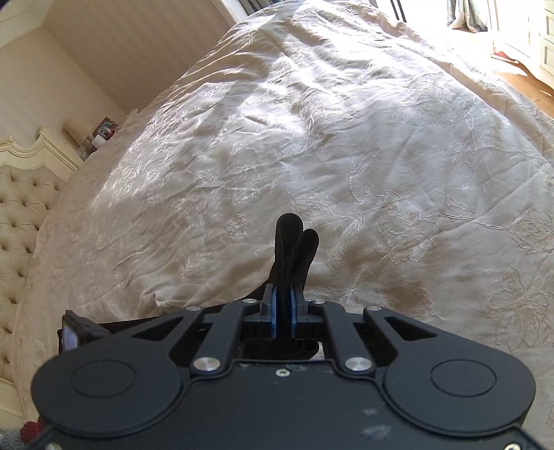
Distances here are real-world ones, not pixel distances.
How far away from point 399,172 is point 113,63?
8.629 ft

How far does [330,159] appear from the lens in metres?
0.373

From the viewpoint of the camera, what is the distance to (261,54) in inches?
28.62

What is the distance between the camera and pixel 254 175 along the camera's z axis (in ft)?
1.412

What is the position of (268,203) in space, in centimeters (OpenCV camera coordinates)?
(-2.4, -3.5, 37.7)

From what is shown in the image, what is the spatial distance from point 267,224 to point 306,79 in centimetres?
40.7

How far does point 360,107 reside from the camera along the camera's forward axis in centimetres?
40.8

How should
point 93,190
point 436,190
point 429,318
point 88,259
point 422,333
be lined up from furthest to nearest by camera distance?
point 93,190, point 88,259, point 436,190, point 429,318, point 422,333

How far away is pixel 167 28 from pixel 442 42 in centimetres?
197.7

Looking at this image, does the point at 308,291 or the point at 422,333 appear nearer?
the point at 422,333

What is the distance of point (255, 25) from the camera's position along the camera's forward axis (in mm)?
812

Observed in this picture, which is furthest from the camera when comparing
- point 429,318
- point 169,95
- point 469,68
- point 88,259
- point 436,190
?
point 169,95

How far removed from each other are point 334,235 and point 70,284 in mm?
882

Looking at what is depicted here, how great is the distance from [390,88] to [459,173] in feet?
0.792

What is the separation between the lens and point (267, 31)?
735 millimetres

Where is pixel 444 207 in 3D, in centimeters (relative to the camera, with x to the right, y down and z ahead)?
(18.0, -2.1, 25.2)

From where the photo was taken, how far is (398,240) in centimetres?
26.1

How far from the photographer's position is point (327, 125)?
420 mm

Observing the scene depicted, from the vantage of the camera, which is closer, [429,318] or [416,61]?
[429,318]

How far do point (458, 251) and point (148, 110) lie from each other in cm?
143.2

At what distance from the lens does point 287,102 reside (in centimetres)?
53.5

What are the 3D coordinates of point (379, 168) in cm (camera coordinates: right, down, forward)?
(12.6, -7.7, 32.1)
